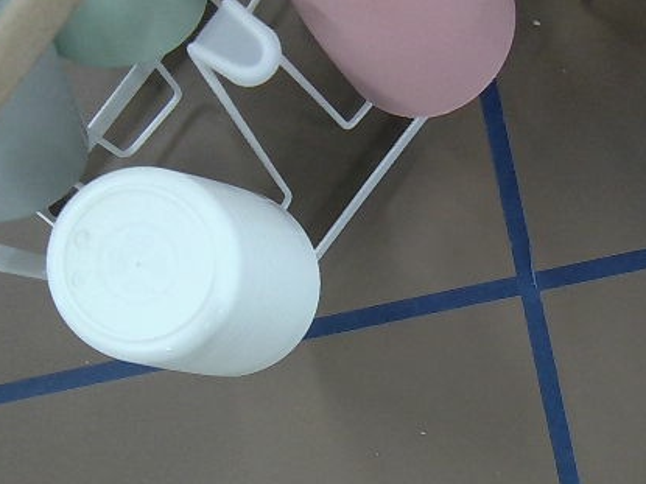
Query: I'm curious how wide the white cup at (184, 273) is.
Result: 0.057 m.
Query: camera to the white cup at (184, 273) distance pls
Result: 0.204 m.
